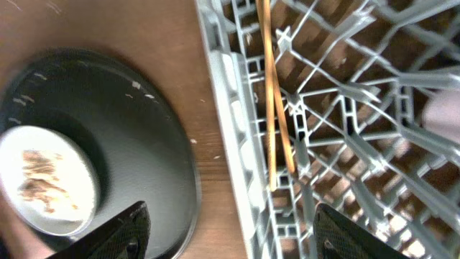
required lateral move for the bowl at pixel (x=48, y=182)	left
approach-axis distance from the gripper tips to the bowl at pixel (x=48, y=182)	227 millimetres
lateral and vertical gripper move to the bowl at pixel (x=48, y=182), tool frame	289 millimetres left and 161 millimetres down
